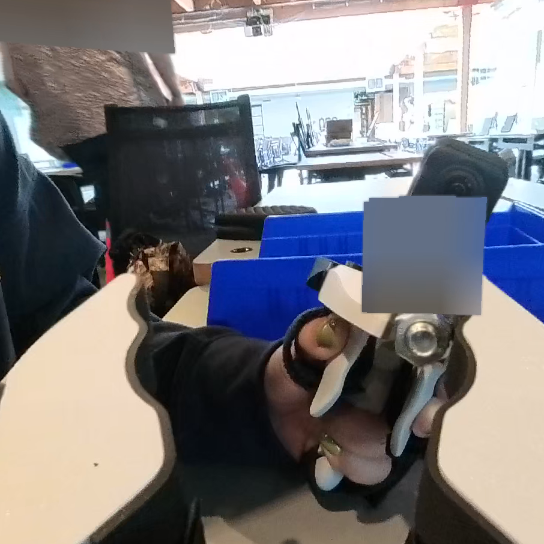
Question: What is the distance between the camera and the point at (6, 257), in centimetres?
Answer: 32.2cm.

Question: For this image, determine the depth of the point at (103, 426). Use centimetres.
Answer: 7.8cm.

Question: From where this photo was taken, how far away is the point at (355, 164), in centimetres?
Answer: 287.5cm.

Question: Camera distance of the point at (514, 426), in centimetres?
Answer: 7.3cm.

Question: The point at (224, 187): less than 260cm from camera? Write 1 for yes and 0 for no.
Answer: 1

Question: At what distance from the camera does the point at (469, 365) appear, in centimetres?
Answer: 8.8cm.

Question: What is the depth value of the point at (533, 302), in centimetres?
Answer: 34.2cm.

